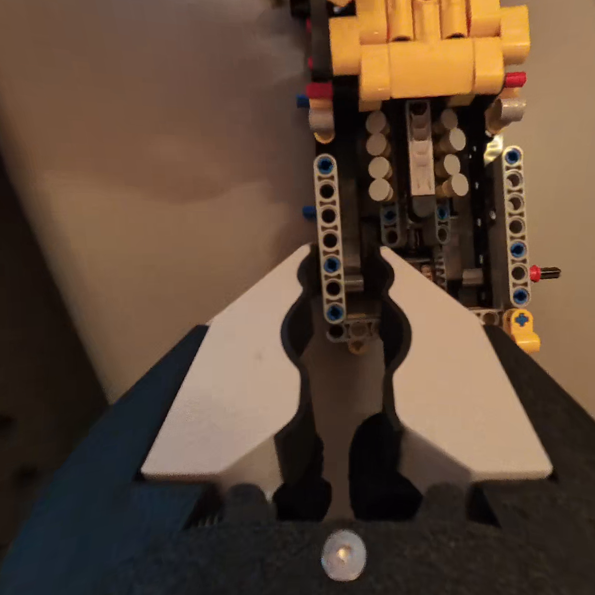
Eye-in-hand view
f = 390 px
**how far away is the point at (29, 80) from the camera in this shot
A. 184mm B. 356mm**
A.

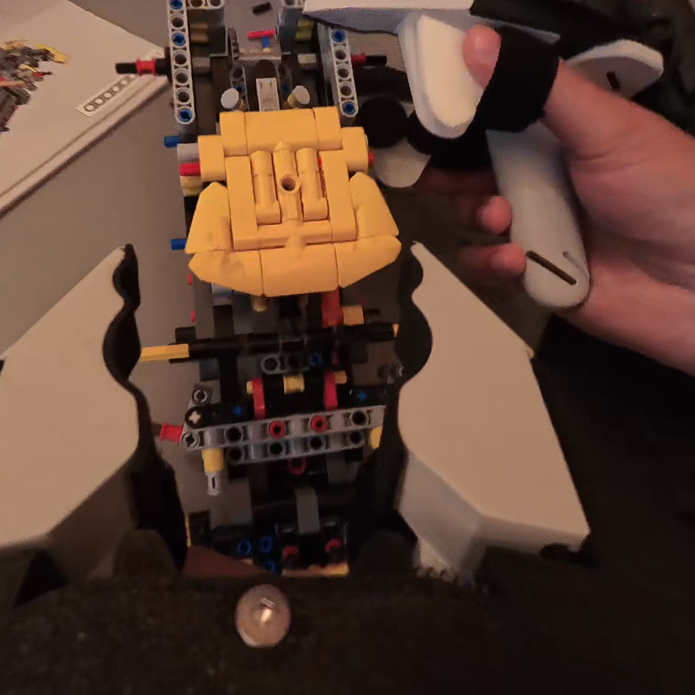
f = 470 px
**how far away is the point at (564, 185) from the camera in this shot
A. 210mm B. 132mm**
A.

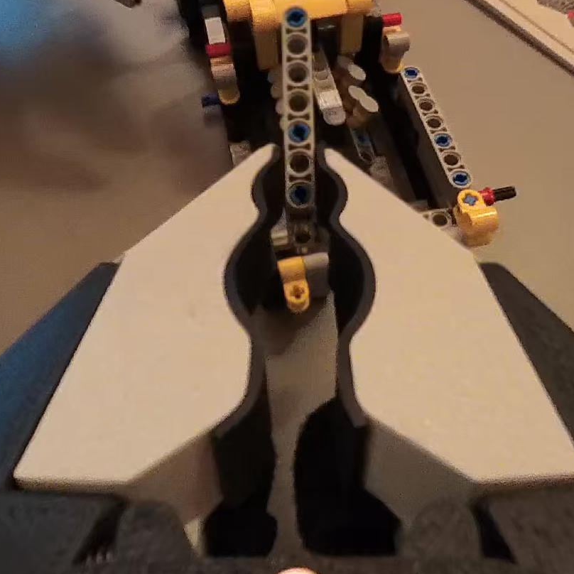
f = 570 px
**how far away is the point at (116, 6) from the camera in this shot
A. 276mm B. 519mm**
A.

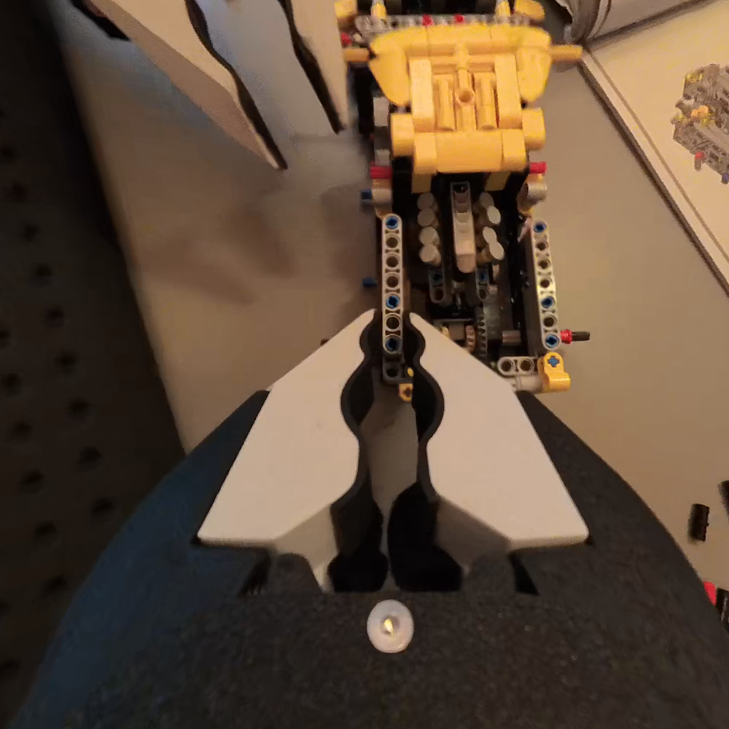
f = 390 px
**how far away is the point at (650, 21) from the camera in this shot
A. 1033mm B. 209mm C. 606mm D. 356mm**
B.

